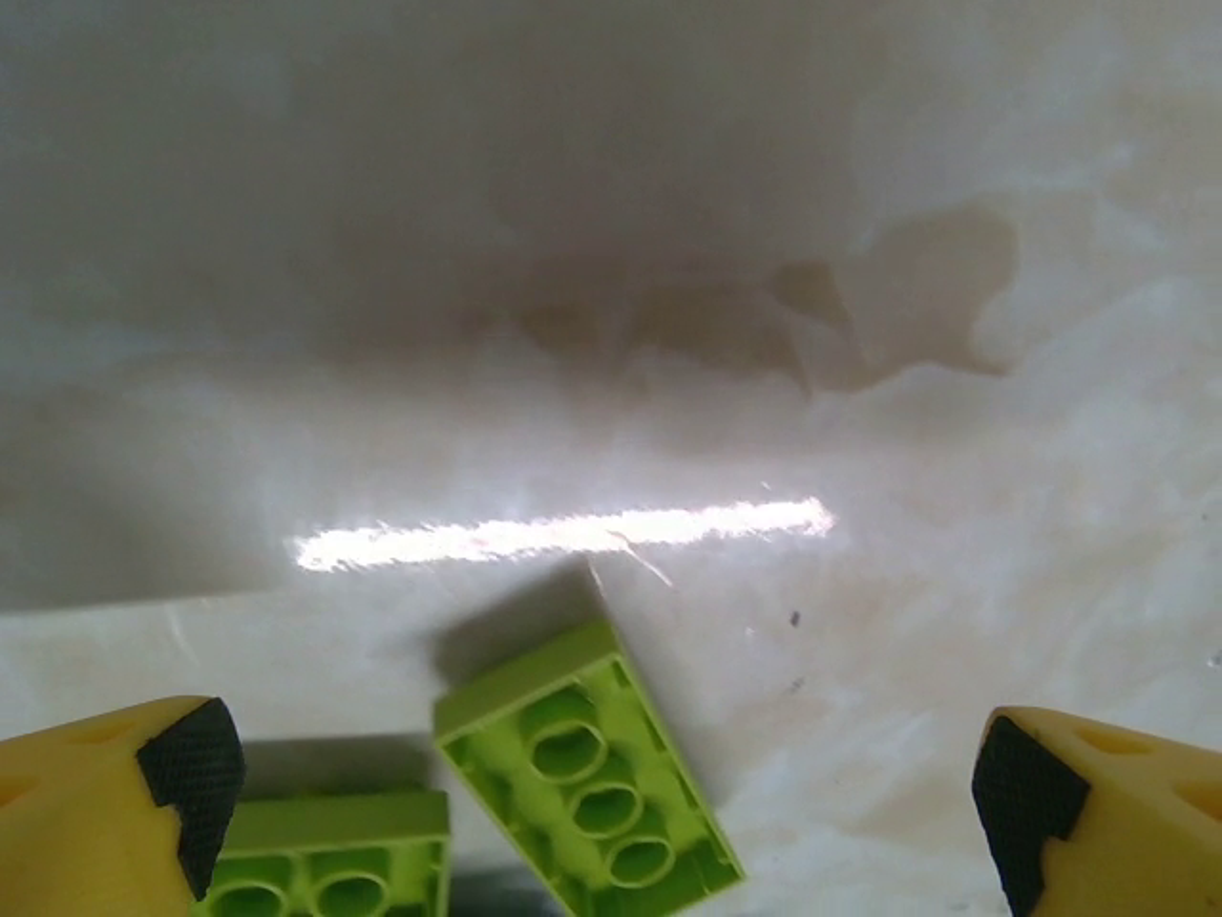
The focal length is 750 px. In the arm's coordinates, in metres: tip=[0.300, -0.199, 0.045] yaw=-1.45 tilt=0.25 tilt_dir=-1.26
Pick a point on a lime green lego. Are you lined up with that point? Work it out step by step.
Lime green lego: at (554, 736)
Going straight down, the gripper lands at: (567, 633)
Gap right in the image: about -0.001 m
Gap up in the image: about -0.020 m
Image right, in the arm's axes = (cos(yaw), sin(yaw)) = (cos(-1.45), sin(-1.45)) = (0.121, -0.993)
Image up, in the arm's axes = (-sin(yaw), cos(yaw)) = (0.993, 0.121)
Move = gap right * image right + gap up * image up = -0.001 * (0.121, -0.993) + (-0.020) * (0.993, 0.121) = (-0.020, -0.001) m
New position = tip + move = (0.300, -0.199) + (-0.020, -0.001) = (0.280, -0.200) m
Length of the move = sqrt((-0.020)^2 + (-0.001)^2) = 0.02002 m
Lined up (within 0.02 m)? 0.02002 >= 0.02, so no
